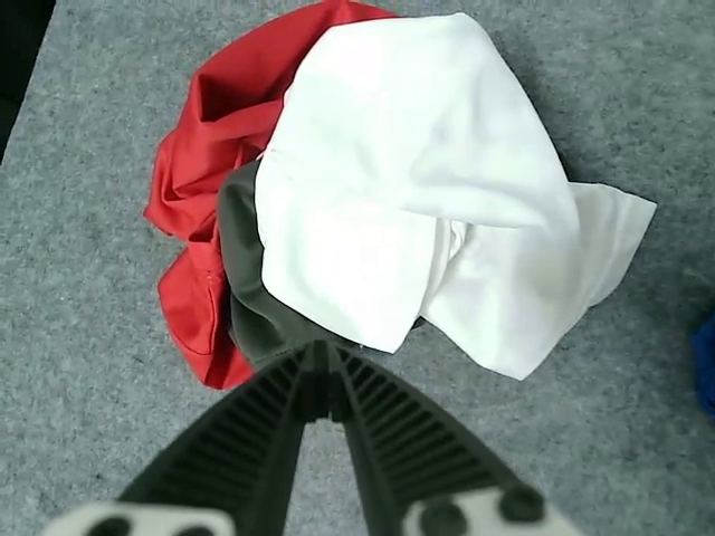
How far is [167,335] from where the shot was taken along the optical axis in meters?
0.34

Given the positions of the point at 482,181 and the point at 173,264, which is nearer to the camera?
the point at 482,181

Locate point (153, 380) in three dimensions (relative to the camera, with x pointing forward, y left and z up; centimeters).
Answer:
(33.3, 13.3, -7.3)

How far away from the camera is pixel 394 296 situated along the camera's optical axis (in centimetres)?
22.7

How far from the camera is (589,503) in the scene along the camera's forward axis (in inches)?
10.62

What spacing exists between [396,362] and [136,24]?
30.7cm

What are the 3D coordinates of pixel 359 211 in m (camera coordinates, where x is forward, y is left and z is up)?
(0.217, -0.002, 0.025)

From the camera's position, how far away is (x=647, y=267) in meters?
0.28

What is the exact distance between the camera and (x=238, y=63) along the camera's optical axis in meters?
0.26

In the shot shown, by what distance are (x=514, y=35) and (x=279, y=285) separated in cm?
21.1

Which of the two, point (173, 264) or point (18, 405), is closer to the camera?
point (173, 264)

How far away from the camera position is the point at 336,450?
0.30 metres

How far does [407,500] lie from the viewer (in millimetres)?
80

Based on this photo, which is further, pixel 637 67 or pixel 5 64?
pixel 5 64

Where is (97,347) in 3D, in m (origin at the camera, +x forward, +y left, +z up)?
(0.345, 0.176, -0.054)

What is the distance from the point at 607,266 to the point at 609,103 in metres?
0.10

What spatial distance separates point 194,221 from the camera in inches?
11.70

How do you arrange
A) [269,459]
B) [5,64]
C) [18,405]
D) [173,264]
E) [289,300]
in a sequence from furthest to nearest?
[5,64] → [18,405] → [173,264] → [289,300] → [269,459]

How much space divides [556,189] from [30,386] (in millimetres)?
361

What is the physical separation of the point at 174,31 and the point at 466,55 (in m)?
0.24

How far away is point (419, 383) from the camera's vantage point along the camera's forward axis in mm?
296

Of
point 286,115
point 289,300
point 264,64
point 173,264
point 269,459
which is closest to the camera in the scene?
point 269,459

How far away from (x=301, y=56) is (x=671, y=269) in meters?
0.24
